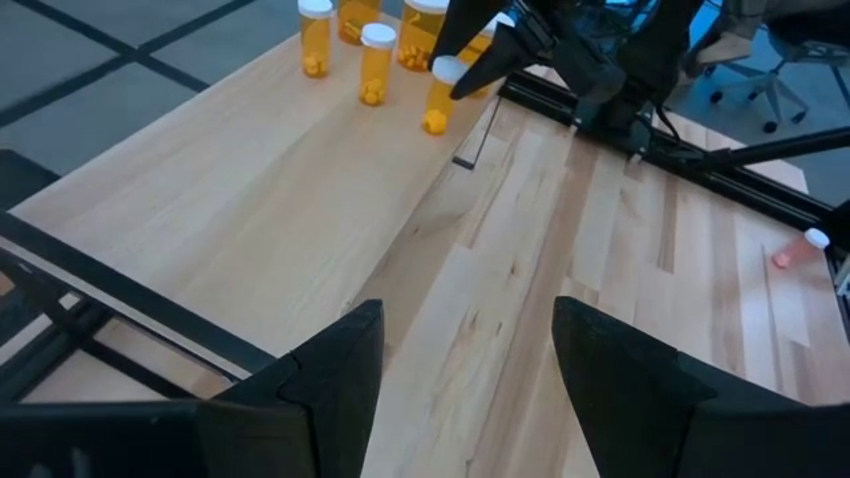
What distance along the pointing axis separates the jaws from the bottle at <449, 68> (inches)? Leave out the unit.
9.9
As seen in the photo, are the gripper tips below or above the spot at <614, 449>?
above
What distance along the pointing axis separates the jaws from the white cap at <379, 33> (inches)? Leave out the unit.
10.6
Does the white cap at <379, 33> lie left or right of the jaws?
left
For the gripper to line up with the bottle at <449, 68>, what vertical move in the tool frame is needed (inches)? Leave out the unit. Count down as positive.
-2.7
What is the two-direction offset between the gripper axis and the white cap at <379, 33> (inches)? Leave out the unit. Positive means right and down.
-2.0, -3.7
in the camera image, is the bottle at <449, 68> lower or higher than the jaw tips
higher
